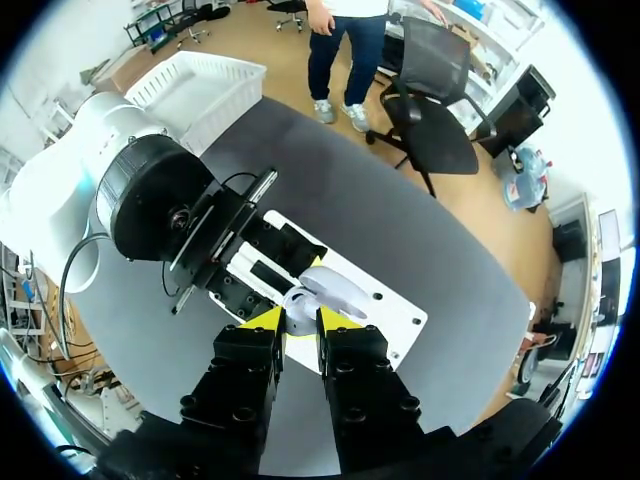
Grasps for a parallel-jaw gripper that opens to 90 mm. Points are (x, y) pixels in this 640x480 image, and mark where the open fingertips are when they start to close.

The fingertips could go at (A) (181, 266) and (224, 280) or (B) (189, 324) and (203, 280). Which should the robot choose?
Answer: B

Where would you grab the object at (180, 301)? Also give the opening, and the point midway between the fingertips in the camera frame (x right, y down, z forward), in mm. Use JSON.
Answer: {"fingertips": [[183, 292], [207, 314]], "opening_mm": 29, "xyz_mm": [-97, 60, 156]}

